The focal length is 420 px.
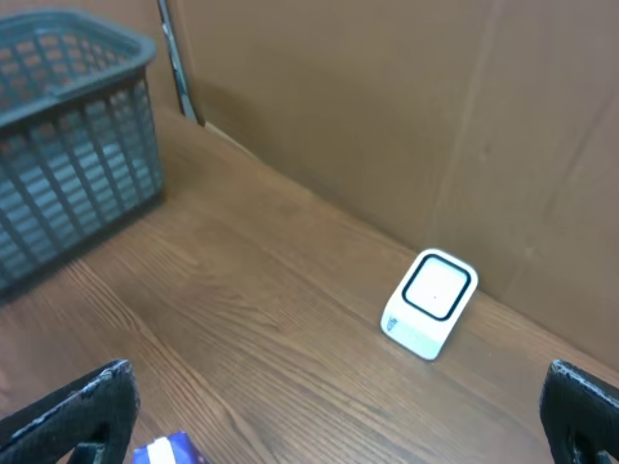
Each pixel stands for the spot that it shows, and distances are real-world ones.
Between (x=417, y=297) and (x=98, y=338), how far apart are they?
45.0 cm

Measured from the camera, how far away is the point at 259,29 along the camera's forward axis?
2.348 ft

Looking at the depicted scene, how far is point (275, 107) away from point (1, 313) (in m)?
0.549

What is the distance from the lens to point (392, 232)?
29.02 inches

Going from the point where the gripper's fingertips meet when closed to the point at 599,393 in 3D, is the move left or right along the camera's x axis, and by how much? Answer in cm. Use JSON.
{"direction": "right", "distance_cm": 4.6}

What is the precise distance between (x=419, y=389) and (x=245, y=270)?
12.73 inches

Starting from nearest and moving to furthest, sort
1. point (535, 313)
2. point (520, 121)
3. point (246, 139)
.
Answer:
point (520, 121) < point (535, 313) < point (246, 139)

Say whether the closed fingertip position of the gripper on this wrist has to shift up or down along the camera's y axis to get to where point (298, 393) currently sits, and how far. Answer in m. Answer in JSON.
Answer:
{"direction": "down", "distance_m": 0.175}

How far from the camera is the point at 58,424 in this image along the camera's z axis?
0.238 ft

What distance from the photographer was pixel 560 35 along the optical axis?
0.391 meters

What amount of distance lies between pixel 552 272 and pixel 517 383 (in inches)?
6.17

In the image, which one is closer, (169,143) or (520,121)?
(520,121)

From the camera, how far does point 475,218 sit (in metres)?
0.589

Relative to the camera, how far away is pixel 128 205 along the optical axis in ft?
2.369

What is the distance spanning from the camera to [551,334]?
59.2cm

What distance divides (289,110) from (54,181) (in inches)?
15.40

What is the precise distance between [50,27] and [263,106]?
37.4cm

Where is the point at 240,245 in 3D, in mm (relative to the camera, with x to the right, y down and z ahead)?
(-116, 23, 726)

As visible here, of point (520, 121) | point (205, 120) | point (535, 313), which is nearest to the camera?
point (520, 121)

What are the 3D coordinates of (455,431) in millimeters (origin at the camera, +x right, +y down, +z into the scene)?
(181, 246, 504)

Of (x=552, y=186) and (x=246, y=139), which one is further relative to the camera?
(x=246, y=139)

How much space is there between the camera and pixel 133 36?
2.102 ft

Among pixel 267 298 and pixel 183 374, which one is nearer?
pixel 183 374

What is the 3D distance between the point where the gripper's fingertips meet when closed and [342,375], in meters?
0.492

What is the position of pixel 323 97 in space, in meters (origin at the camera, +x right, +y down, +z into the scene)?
(0.024, -0.223, 0.689)

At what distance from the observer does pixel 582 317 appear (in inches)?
21.51

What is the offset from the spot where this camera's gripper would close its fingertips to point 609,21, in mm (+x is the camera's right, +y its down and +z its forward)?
(265, -226, 262)
